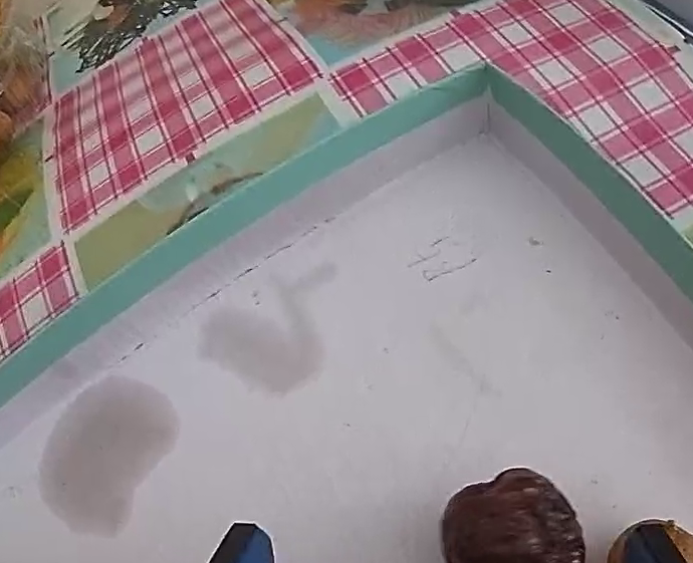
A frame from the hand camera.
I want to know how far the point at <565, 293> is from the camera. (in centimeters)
I'd estimate 17.5 cm.

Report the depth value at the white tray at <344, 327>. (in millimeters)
I'd estimate 188 mm.

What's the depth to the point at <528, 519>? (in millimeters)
I'd estimate 121 mm.

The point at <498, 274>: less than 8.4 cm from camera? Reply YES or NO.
NO

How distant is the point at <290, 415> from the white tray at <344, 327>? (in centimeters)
Just about 3.1 cm.

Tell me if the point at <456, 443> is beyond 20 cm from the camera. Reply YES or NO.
NO

